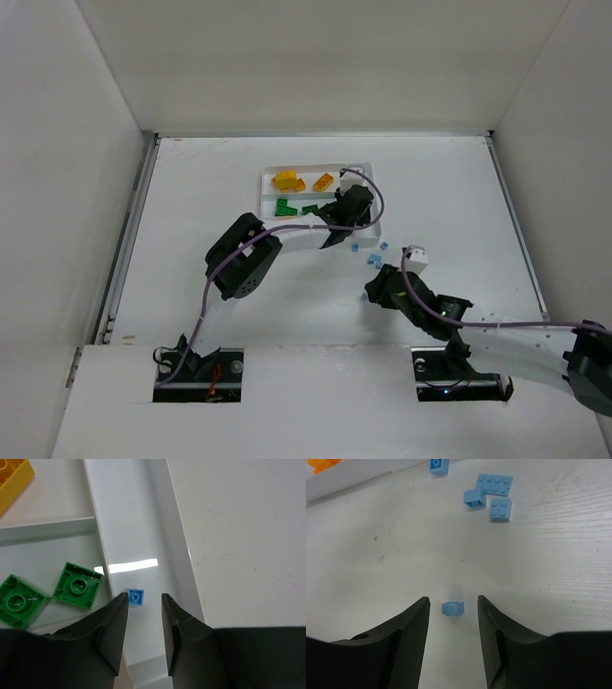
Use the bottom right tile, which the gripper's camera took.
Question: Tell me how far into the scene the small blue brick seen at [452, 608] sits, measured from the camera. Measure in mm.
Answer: 172

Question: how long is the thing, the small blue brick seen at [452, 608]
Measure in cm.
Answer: 2.1

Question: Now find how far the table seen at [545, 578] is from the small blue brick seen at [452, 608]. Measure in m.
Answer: 0.083

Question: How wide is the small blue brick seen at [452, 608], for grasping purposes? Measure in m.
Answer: 0.013

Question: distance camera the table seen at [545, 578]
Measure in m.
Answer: 0.151

